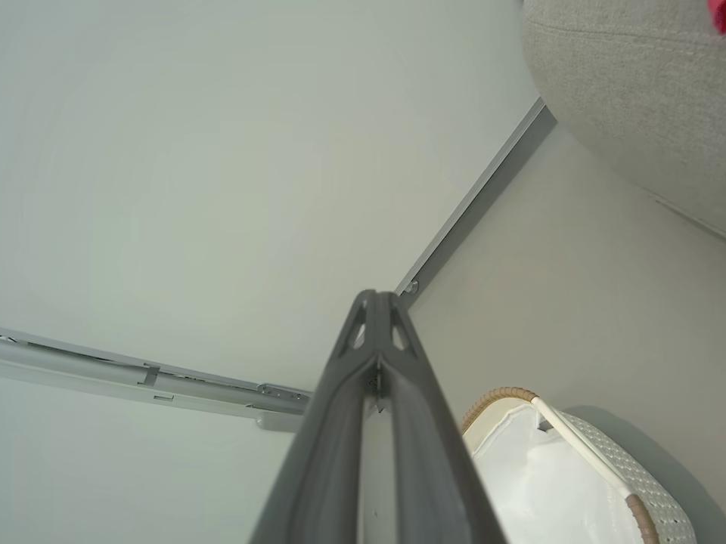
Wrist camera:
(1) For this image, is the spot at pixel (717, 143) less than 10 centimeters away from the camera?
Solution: no
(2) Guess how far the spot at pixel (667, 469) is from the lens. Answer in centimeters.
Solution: 37.7 centimeters
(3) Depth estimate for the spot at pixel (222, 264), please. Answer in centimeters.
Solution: 71.5 centimeters
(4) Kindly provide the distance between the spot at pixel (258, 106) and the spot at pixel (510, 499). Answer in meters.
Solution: 0.647 meters
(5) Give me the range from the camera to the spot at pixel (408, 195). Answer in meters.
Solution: 0.696 meters
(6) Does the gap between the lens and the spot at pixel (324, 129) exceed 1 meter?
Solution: no
